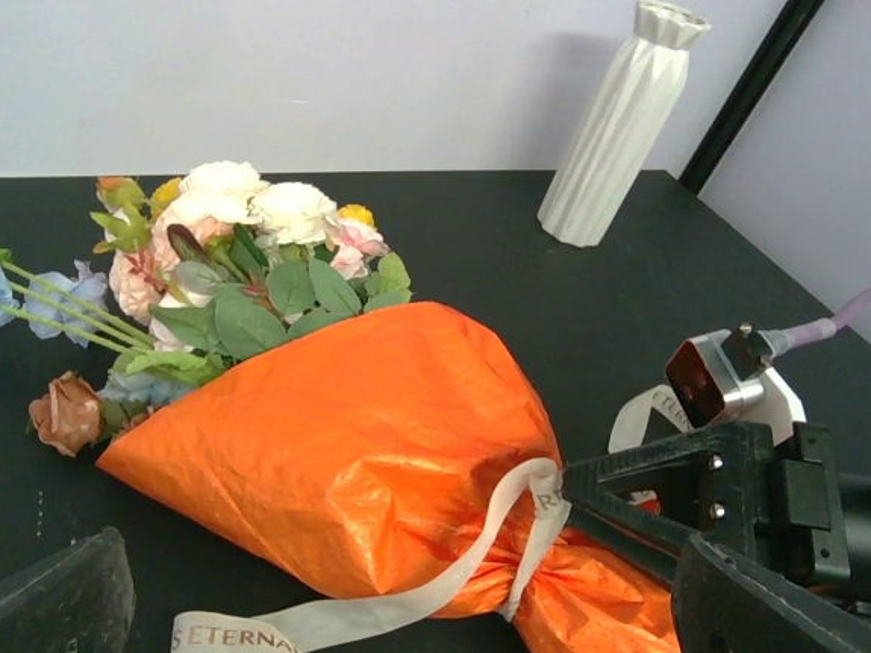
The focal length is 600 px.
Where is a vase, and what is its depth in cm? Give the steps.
Position in the image: (626, 117)
Edge pixels: (588, 108), (654, 140)
Size in the image = √((654 - 588)² + (140 - 108)²) = 73 px
Physical size ≈ 7.3 cm
Distance = focal length × physical size / size in the image = 600 × 7.3 / 73 = 60.0 cm
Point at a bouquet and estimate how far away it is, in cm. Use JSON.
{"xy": [258, 291], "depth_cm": 36.9}
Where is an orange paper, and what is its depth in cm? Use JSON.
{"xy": [349, 453], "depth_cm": 31.6}
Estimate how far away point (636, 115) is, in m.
0.578
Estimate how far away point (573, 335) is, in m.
0.571
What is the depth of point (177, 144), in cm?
59.7
